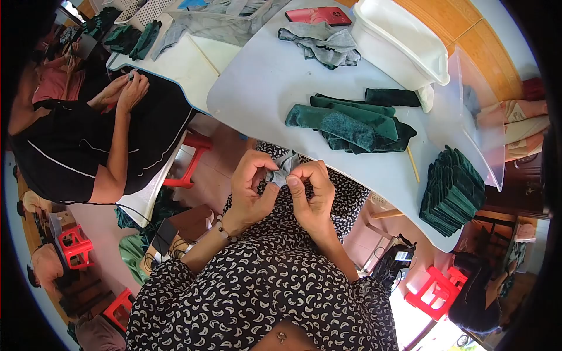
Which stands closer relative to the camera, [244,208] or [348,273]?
[244,208]

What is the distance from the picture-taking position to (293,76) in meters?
0.329

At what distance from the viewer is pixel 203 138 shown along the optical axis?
978 millimetres

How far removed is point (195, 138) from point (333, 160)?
82.9cm

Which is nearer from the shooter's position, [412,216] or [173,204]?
[412,216]

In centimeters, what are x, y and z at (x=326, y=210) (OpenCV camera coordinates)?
(7.0, 6.0, 26.9)

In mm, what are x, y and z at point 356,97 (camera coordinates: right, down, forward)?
(158, -156, 333)

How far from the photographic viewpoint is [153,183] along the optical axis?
59.9 centimetres

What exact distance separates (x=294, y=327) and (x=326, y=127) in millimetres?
297

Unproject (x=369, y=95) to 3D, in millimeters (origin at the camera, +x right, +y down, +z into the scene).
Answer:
(184, -159, 319)

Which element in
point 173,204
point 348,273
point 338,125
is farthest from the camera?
point 173,204

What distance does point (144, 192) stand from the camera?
23.34 inches

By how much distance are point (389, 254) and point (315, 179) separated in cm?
76.6

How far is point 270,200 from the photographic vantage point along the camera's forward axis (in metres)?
0.266

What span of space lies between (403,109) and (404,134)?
7.1 centimetres

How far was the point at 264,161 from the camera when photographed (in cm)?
25.2

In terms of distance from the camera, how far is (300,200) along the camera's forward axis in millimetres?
266

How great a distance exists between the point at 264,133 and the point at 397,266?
36.80 inches

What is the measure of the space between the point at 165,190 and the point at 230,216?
0.933 metres

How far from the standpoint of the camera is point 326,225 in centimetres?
28.5

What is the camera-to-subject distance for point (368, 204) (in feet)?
3.327

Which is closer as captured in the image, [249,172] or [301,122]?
[249,172]

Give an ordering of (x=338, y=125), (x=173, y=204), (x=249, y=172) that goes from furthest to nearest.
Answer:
1. (x=173, y=204)
2. (x=338, y=125)
3. (x=249, y=172)
